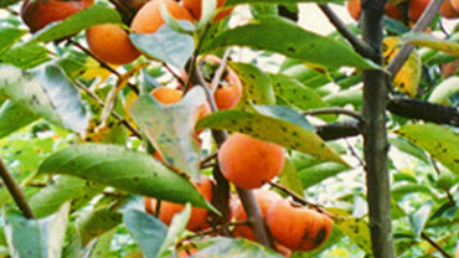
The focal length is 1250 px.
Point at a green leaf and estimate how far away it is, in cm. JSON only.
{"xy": [123, 171], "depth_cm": 103.9}
